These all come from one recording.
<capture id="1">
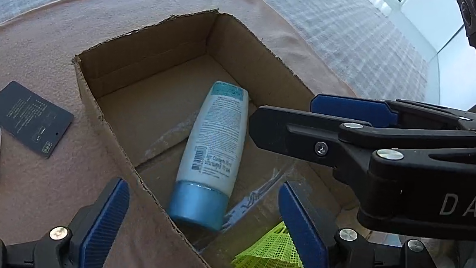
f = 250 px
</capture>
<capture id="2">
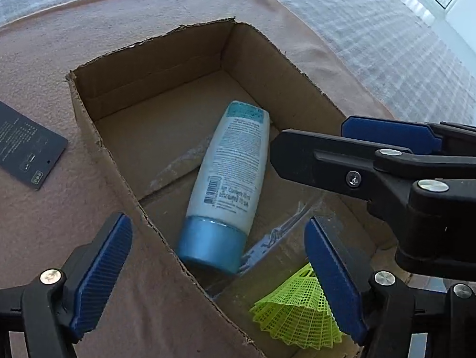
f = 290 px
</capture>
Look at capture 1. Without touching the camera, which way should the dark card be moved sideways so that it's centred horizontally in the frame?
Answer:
right
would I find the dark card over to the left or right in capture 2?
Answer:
left
